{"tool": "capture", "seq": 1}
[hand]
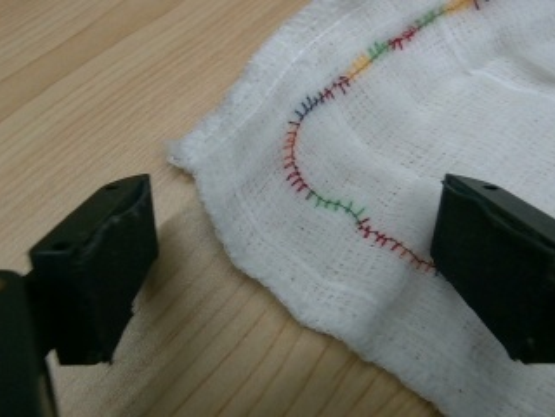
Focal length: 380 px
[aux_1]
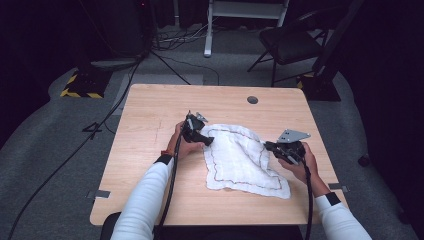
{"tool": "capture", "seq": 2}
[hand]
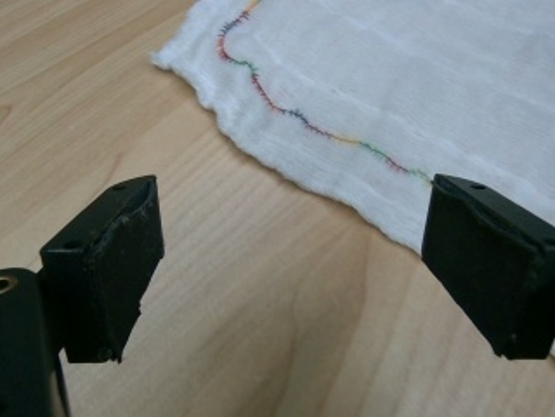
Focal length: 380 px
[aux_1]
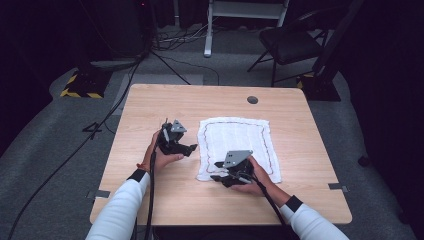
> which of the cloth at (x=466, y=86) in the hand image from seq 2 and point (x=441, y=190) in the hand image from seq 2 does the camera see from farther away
The cloth at (x=466, y=86) in the hand image from seq 2.
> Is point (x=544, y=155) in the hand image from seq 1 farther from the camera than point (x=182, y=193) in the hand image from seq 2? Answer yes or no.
No.
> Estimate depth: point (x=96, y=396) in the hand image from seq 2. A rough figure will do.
5 inches.
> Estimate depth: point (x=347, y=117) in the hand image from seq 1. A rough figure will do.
5 inches.
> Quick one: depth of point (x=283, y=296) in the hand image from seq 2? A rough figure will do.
5 inches.
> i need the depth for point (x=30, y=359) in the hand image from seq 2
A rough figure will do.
2 inches.
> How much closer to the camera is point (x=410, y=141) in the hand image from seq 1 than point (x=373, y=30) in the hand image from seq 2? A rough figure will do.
4 inches.
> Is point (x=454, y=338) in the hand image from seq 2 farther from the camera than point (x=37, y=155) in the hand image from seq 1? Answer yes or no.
Yes.
